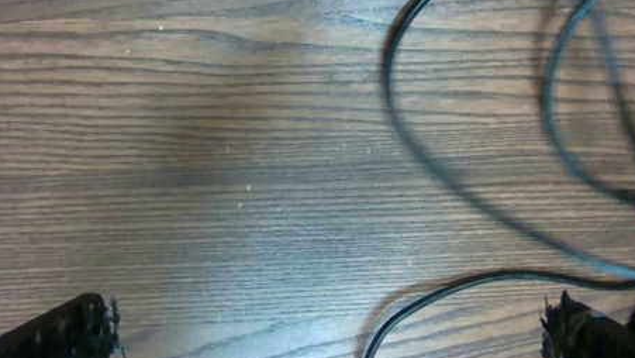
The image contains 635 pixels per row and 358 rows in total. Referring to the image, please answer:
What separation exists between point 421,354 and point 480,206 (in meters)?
0.097

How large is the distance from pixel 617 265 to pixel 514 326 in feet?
0.230

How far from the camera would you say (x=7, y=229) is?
0.240 metres

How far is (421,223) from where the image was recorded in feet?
0.818

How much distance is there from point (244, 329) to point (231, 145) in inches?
4.16

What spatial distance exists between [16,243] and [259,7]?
0.571 ft

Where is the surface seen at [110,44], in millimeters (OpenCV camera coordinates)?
(-98, -64, 217)

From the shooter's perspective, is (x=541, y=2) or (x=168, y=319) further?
(x=168, y=319)

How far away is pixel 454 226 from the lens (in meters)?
0.251

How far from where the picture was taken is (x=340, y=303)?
26.2cm

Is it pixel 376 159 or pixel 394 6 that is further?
pixel 376 159

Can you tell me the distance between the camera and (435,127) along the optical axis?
23.5 cm

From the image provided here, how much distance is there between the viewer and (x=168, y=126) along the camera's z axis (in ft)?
0.751

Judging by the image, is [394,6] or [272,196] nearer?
[394,6]

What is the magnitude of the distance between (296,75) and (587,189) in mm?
172

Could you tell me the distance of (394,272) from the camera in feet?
0.845

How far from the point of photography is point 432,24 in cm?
22.0

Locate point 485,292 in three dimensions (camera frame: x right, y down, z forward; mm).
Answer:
(97, 66, 264)

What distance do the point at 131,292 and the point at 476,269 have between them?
0.628 ft

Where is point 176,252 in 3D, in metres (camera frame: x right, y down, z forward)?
(-0.075, 0.039, 0.248)

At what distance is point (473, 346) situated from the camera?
0.274 metres
